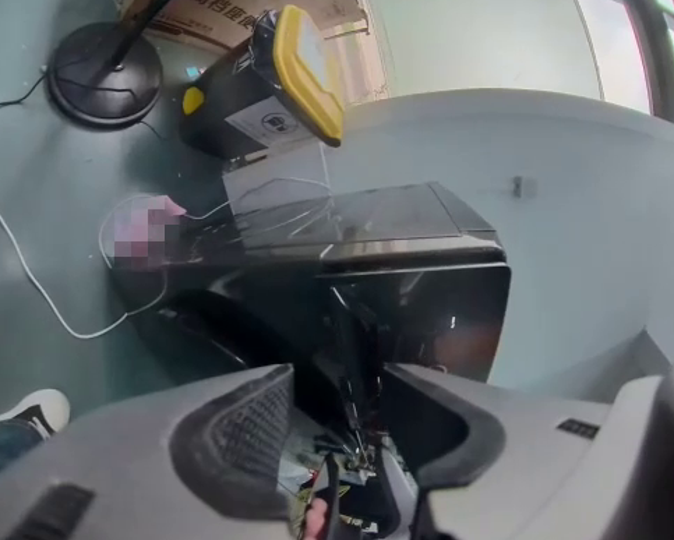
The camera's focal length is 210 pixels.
Figure out whether pixel 339,148 or the yellow-lidded box near 304,70 is nearer the camera.
Options: the yellow-lidded box near 304,70 | pixel 339,148
Answer: the yellow-lidded box near 304,70
Say the depth of pixel 278,152.
Options: 27.8in | 13.3in
Answer: 27.8in
Is the gap between the camera and pixel 461,179 smaller than 20in?
Options: No | Yes
Answer: No
Find the distance between pixel 486,189 and the camera.
Options: 26.7in | 49.5in | 91.8in | 14.4in
Answer: 26.7in
In this photo, does pixel 475,170 lie less than 50in from the point the shot was taken from?
Options: No | Yes
Answer: Yes
Estimate the camera's range to pixel 226,137.
Options: 25.8in | 53.4in | 110.6in | 229.2in
Answer: 25.8in
